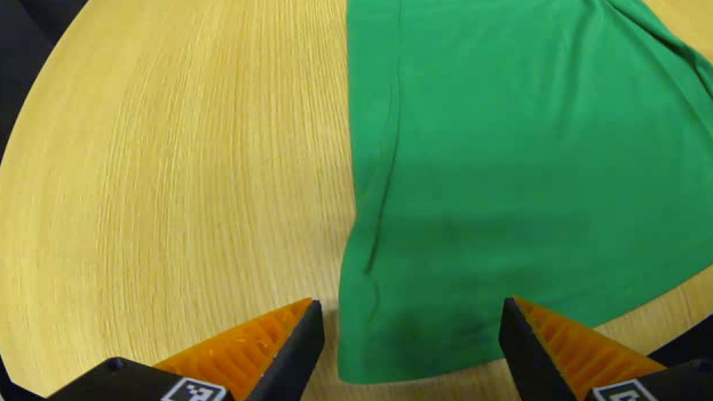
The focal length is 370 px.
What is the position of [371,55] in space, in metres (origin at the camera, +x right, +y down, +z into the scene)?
(0.008, -0.112, 0.232)

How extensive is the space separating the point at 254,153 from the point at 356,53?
106 millimetres

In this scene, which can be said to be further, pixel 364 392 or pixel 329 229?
pixel 329 229

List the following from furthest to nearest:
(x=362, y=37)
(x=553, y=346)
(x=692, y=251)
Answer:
(x=362, y=37)
(x=692, y=251)
(x=553, y=346)

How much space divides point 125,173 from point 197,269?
0.330 ft

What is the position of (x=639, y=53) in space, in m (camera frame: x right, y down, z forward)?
(0.225, -0.132, 0.207)

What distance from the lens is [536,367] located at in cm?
9.4

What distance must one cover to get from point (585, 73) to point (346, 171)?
183 mm

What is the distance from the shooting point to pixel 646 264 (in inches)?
5.84

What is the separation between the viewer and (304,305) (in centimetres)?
14.7

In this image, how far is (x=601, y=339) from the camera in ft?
0.307

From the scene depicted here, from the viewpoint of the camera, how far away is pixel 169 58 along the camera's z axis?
0.864 feet

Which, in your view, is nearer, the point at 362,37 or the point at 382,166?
the point at 382,166

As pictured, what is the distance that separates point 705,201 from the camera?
152 mm

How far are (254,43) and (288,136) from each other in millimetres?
111

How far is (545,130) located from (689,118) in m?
0.129

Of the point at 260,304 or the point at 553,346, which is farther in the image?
the point at 260,304

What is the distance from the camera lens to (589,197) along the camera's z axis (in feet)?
0.556

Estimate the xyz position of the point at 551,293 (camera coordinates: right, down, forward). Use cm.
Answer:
(9.1, 5.4, 15.3)

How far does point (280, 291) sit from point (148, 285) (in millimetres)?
84

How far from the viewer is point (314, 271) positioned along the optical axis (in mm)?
177

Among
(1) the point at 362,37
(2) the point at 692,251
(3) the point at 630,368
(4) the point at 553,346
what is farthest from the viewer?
(1) the point at 362,37

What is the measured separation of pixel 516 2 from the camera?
0.808 feet
